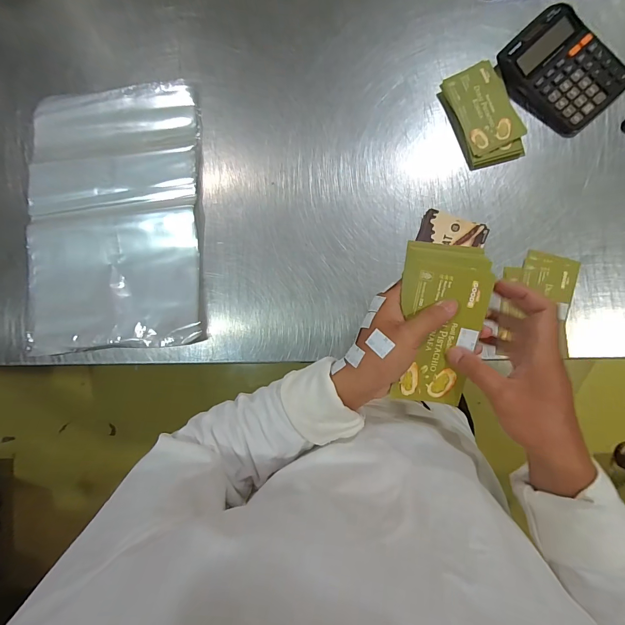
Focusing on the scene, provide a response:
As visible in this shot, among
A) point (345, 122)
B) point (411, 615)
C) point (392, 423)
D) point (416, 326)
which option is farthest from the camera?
point (345, 122)

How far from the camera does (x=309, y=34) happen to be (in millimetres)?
547

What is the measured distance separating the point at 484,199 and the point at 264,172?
1.157 ft

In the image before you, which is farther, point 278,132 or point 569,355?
point 278,132

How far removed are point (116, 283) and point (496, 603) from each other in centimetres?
63.0

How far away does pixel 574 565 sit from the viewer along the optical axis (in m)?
0.263

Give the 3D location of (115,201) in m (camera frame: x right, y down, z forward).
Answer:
(-0.337, -0.191, 0.566)

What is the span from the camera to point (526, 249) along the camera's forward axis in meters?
0.486

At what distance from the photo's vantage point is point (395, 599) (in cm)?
17.8

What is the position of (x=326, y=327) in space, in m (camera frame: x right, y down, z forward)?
(0.023, 0.023, 0.522)

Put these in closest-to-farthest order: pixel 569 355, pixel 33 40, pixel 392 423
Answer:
pixel 392 423 < pixel 569 355 < pixel 33 40

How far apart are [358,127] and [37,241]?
59.8 centimetres

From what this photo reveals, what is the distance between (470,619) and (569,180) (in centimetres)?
55.4

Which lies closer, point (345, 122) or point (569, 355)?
point (569, 355)

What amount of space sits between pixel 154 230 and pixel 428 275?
1.525ft

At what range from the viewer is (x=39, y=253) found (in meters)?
0.593

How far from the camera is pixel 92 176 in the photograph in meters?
0.568

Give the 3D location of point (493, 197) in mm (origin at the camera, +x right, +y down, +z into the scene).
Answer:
(274, -175, 500)

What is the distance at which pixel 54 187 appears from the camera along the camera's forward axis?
22.68 inches

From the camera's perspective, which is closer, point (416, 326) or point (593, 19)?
point (416, 326)

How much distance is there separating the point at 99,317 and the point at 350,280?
431mm

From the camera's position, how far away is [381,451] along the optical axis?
321 millimetres

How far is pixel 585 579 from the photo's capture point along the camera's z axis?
10.06 inches
